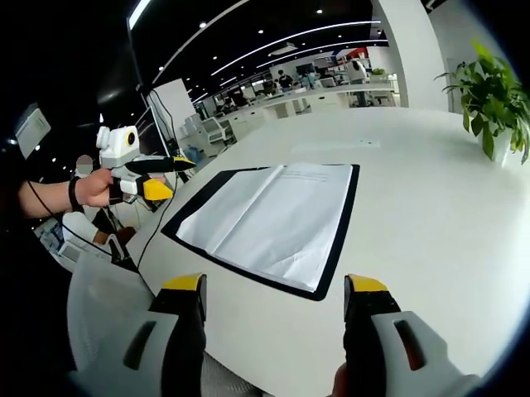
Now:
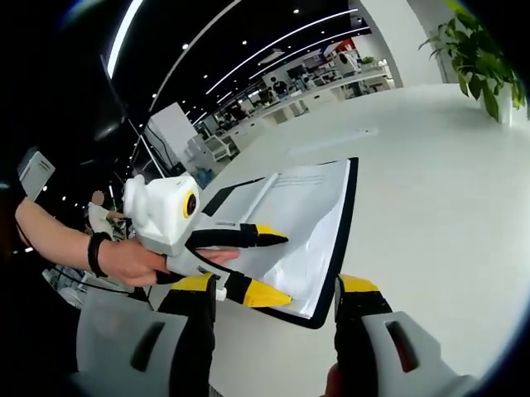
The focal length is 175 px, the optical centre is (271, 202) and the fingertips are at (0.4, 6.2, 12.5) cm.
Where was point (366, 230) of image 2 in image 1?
[361, 229]
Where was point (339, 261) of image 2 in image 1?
[338, 251]
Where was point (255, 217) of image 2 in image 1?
[261, 202]
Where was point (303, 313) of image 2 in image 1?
[306, 286]
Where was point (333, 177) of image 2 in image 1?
[336, 178]
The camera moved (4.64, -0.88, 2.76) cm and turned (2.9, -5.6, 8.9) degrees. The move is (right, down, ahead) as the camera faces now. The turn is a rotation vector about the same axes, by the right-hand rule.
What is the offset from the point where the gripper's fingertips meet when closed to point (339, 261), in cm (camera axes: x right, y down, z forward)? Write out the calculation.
Match in image 1: (338, 251)
Lens distortion: small
Corrected for the turn = (338, 251) rotated by (-2.9, 5.6, -8.9) degrees = (368, 250)
Shift in x = 368 - 339 = 29 px
Pixels from centre = 368 - 271 = 97 px
Depth = (focal length * move right - pixels from centre * move ahead) / shift = (175 * 4.64 - 97 * 2.76) / 29 = (812 - 267.72) / 29 = 544.28 / 29 = 18.8 cm
Right of the camera ~ 8.0 cm
Down from the camera ~ 7.1 cm
From the fingertips = (right, down, depth) - fingertips = (8.0, 7.1, 18.8) - (0.4, 6.2, 12.5) = (7.6, 0.9, 6.3) cm
Between the fingers? no
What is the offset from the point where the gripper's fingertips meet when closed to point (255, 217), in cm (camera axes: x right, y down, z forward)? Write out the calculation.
Match in image 1: (261, 202)
Lens distortion: small
Corrected for the turn = (261, 202) rotated by (-2.9, 5.6, -8.9) degrees = (279, 211)
Shift in x = 279 - 255 = 24 px
Pixels from centre = 279 - 271 = 8 px
Depth = (focal length * move right - pixels from centre * move ahead) / shift = (175 * 4.64 - 8 * 2.76) / 24 = (812 - 22.08) / 24 = 789.92 / 24 = 32.9 cm
Right of the camera = (x - centre x) * depth / focal length = (255 - 271) * 32.9 / 175 = -3.0 cm
Down from the camera = (y - centre y) * depth / focal length = (217 - 202) * 32.9 / 175 = 2.8 cm
From the fingertips = (right, down, depth) - fingertips = (-3.0, 2.8, 32.9) - (0.4, 6.2, 12.5) = (-3.4, -3.4, 20.4) cm
Between the fingers? no
